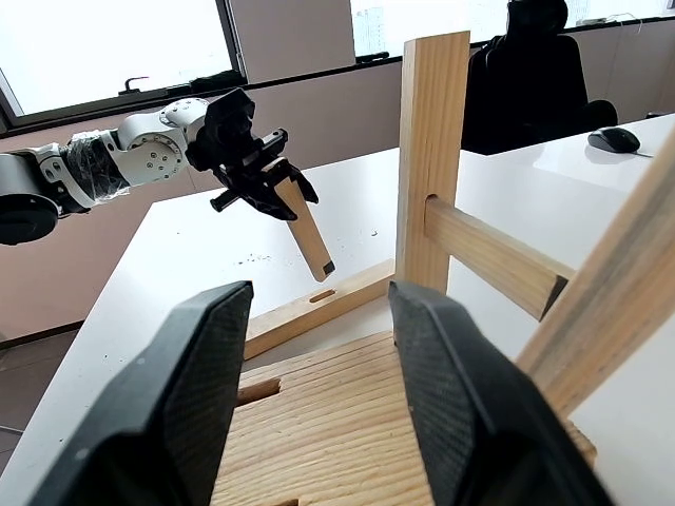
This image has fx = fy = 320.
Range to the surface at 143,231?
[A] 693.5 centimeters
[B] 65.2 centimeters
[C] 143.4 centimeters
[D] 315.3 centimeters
[B]
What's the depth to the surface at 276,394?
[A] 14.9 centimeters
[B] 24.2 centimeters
[B]
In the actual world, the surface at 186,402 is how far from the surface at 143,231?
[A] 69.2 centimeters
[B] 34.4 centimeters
[A]
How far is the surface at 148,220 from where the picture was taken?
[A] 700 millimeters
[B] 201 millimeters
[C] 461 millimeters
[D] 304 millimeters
[A]
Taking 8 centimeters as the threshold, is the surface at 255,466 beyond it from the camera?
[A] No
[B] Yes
[B]
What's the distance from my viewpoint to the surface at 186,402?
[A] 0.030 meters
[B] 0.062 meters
[B]
